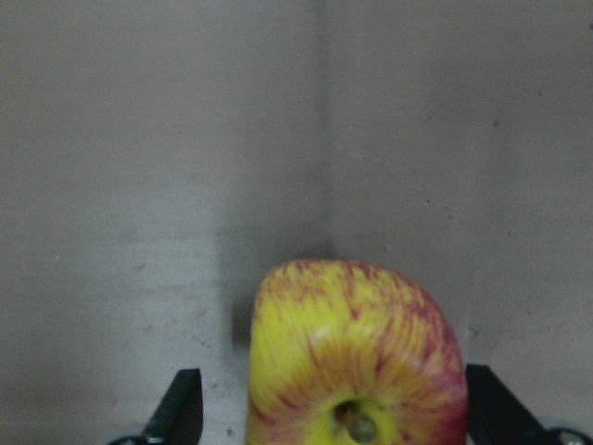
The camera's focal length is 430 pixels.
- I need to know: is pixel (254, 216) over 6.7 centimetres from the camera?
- yes
